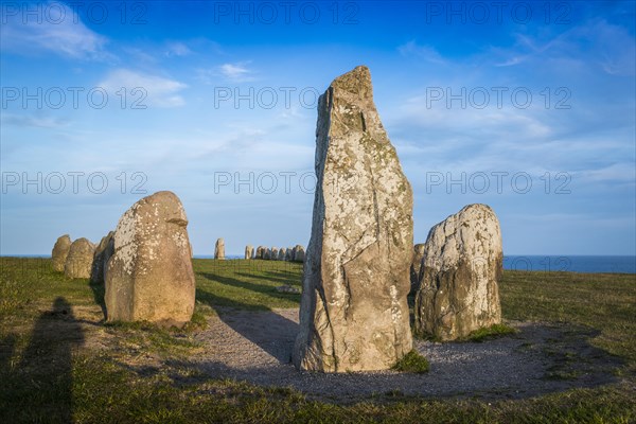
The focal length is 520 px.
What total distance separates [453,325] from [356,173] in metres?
5.90

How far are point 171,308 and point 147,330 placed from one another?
3.80 ft

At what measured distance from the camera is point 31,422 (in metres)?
6.26

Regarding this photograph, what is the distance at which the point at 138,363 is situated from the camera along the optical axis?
9.41m

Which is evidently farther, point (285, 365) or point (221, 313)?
point (221, 313)

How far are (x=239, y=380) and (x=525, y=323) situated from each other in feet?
32.7

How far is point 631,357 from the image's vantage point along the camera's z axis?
10.5m

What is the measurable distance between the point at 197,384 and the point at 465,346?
7.36 m

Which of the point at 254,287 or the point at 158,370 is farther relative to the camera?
the point at 254,287

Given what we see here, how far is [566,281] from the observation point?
28.5 m

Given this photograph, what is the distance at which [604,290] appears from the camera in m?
23.6

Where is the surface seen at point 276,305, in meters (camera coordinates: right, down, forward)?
(-1.54, 3.45, 19.33)

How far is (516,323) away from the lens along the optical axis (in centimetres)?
1552

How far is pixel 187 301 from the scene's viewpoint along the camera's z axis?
1427 cm

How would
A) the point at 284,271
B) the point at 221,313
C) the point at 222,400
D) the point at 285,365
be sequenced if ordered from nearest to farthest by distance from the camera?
1. the point at 222,400
2. the point at 285,365
3. the point at 221,313
4. the point at 284,271

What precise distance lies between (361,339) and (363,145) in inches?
145

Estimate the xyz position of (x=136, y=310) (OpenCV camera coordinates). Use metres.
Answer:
(-4.69, 2.53, 13.55)

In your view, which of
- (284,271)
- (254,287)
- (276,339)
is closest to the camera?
(276,339)

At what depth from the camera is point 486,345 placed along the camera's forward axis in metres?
12.8

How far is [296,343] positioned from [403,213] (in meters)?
3.37

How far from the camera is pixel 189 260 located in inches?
589

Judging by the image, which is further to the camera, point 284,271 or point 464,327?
point 284,271

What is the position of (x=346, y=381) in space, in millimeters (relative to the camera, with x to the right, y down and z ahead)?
(476, 2864, 8891)
